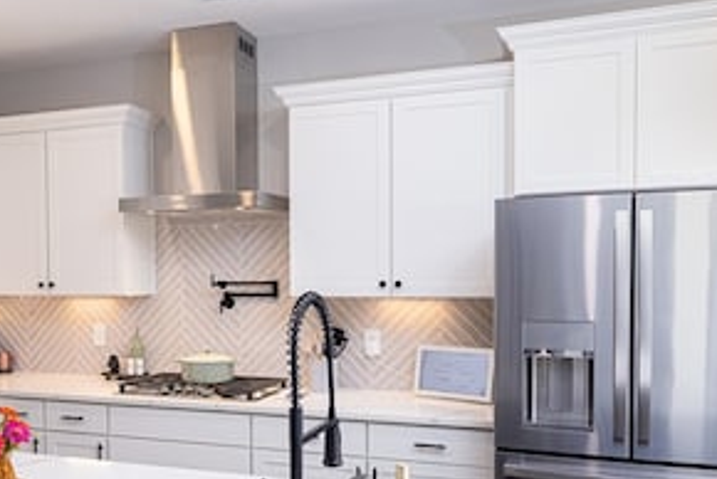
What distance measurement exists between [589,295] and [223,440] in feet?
5.24

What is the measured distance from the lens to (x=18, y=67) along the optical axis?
439cm

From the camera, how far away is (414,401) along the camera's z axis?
3615 mm

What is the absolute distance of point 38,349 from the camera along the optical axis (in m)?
4.40

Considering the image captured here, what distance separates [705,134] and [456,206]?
3.10 ft

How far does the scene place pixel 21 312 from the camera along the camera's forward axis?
443 cm

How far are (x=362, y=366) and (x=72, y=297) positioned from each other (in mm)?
1691

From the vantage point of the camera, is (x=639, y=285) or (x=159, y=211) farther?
(x=159, y=211)

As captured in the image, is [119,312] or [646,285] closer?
[646,285]

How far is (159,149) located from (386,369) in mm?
1680

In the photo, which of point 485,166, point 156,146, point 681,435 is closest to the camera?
point 681,435

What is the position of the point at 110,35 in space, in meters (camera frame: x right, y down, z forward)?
(-1.24, -1.01, 3.91)

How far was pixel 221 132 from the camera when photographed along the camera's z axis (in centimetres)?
380

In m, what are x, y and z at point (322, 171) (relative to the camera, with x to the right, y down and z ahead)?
(-0.18, -0.30, 3.69)

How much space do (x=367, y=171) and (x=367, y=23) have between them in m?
0.80

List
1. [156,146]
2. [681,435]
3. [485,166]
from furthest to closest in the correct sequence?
[156,146], [485,166], [681,435]

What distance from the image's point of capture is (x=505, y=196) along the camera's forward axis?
3.48 metres

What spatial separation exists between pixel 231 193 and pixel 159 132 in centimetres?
85

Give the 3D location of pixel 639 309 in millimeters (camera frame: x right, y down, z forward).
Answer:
(968, 259, 2988)

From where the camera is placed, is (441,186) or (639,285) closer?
(639,285)

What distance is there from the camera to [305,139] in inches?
146

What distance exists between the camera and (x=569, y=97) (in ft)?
11.0

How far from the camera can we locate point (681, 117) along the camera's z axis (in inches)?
128
